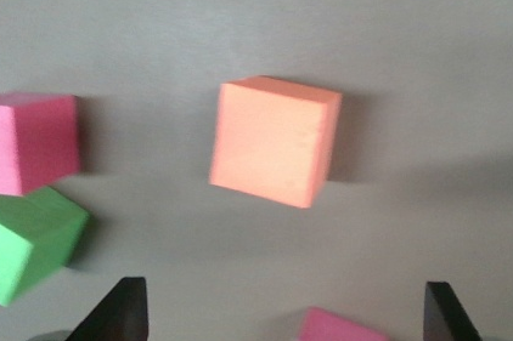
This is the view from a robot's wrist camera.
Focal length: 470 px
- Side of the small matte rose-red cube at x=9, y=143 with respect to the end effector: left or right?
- left
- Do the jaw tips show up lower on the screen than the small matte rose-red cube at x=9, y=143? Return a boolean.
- true
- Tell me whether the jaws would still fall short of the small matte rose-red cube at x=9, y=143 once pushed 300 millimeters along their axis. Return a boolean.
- false
